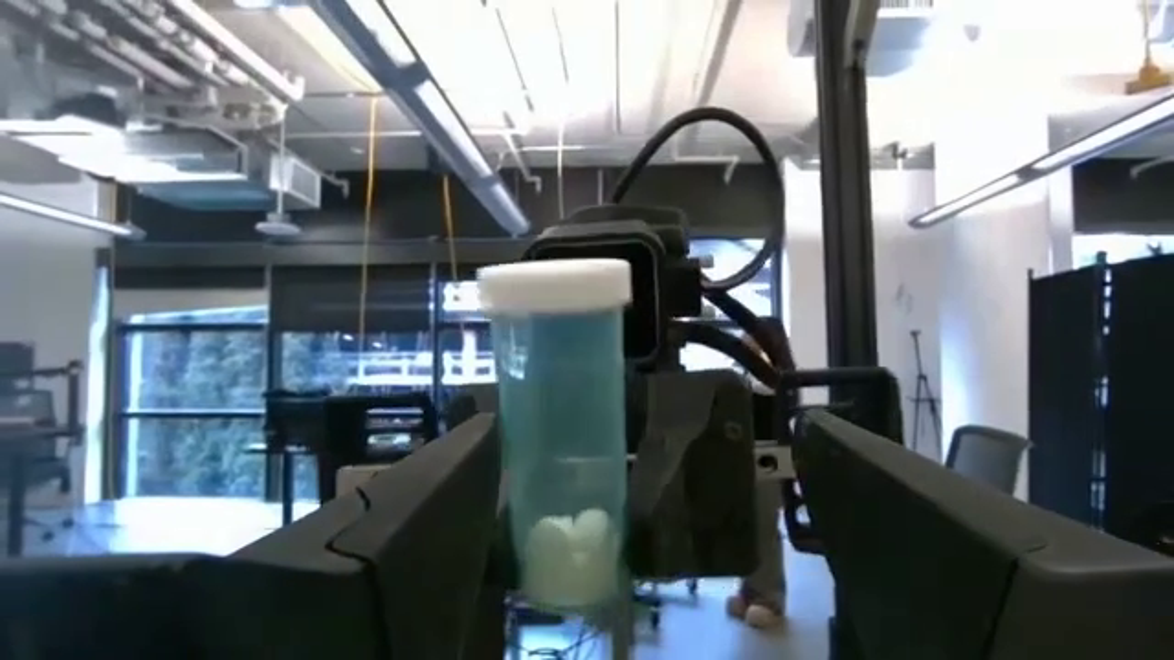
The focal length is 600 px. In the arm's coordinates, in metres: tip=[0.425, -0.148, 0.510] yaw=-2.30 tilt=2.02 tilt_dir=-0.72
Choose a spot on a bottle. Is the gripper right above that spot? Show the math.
Bottle: at (560, 439)
Going straight down, the gripper lands at: (646, 551)
Gap right in the picture ≈ -0.015 m
Gap up in the picture ≈ -0.010 m (measured in the arm's xy plane; from this camera angle, the point appears above the landing spot)
Picture right, in the arm's axes = (cos(yaw), sin(yaw)) = (cos(-2.30), sin(-2.30)) = (-0.666, -0.746)
Picture up, in the arm's axes = (-sin(yaw), cos(yaw)) = (0.746, -0.666)
Move = gap right * picture right + gap up * picture up = -0.015 * (-0.666, -0.746) + (-0.010) * (0.746, -0.666) = (0.003, 0.018) m
New position = tip + move = (0.425, -0.148) + (0.003, 0.018) = (0.428, -0.130) m
Length of the move = sqrt(0.003^2 + 0.018^2) = 0.018 m
Lined up (within 0.02 m)? 0.018 < 0.02, so yes
